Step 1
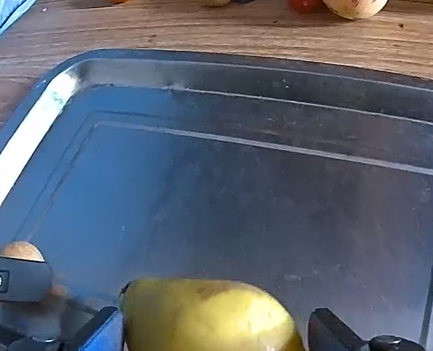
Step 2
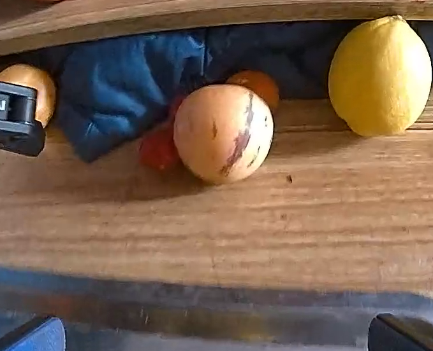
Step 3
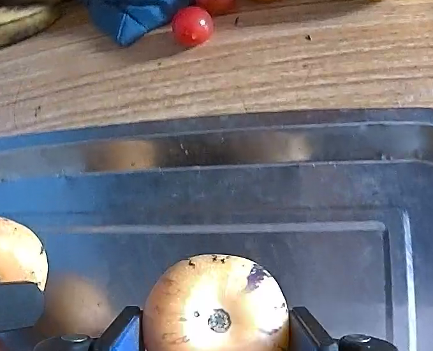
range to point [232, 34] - 27.8 centimeters
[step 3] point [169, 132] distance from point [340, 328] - 11.8 centimeters
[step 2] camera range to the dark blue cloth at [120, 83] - 26.8 centimeters
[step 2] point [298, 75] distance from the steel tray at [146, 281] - 14.7 centimeters
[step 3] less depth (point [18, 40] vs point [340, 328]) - point [340, 328]
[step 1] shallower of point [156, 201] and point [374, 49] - point [156, 201]
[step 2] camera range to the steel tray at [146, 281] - 20.4 centimeters
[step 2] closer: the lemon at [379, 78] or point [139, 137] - the lemon at [379, 78]
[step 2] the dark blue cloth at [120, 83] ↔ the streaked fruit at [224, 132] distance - 8.8 centimeters
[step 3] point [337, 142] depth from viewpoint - 20.6 centimeters
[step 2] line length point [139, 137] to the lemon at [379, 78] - 14.1 centimeters
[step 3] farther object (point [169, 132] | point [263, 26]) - point [263, 26]
